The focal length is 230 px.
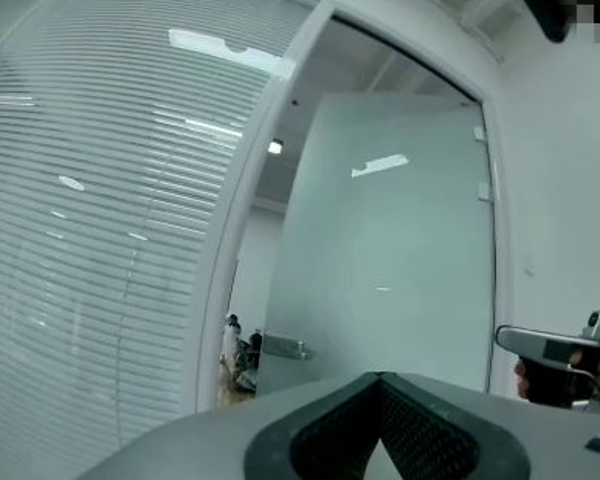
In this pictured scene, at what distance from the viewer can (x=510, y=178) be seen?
0.76m

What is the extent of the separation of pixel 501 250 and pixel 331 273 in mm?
666

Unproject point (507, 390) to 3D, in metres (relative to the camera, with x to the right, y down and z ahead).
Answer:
(0.711, 0.552, 0.516)

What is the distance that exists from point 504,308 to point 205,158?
1.02 metres

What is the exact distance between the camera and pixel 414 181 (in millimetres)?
703

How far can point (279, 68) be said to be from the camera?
61.6cm

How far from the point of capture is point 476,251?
0.68 m

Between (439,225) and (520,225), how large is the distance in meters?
0.46

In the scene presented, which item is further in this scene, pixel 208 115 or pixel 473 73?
pixel 473 73

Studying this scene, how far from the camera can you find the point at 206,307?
455 millimetres

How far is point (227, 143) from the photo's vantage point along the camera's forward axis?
54.0cm

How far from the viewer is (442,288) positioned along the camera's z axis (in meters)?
0.61

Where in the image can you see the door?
[385, 257]

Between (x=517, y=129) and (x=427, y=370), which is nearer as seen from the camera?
(x=427, y=370)

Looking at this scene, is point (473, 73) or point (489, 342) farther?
point (473, 73)

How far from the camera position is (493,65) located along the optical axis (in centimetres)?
101.9

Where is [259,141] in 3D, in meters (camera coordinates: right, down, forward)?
(-0.101, -0.230, 0.554)

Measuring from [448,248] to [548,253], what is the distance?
0.51m
